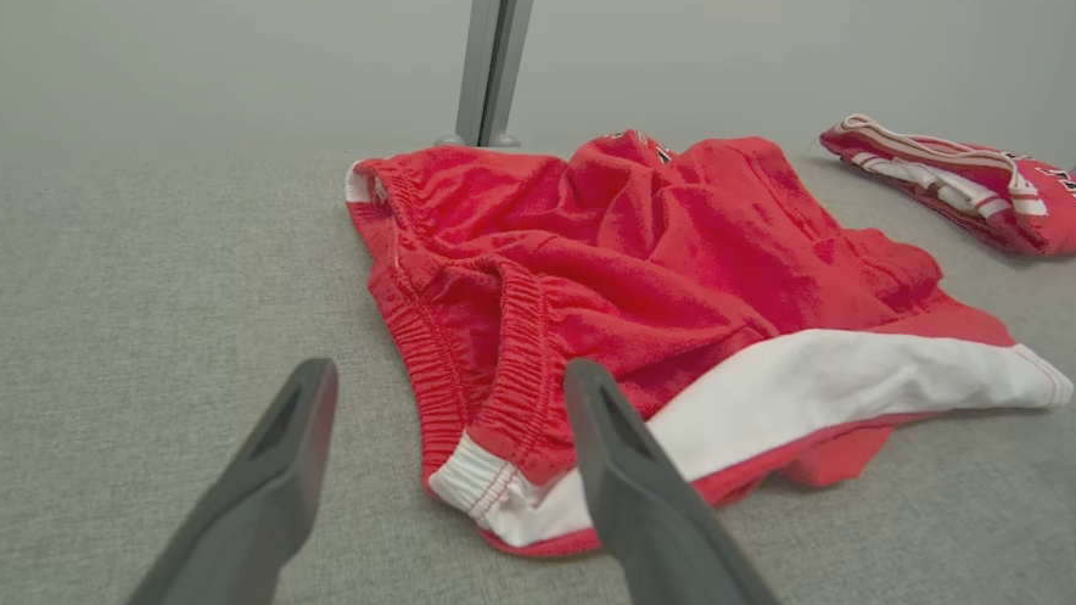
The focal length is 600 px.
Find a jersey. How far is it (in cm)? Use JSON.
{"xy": [993, 191], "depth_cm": 38.1}
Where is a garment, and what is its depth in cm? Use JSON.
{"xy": [666, 292], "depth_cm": 20.7}
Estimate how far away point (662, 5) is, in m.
0.640
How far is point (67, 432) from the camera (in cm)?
18.7
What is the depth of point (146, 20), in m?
0.538
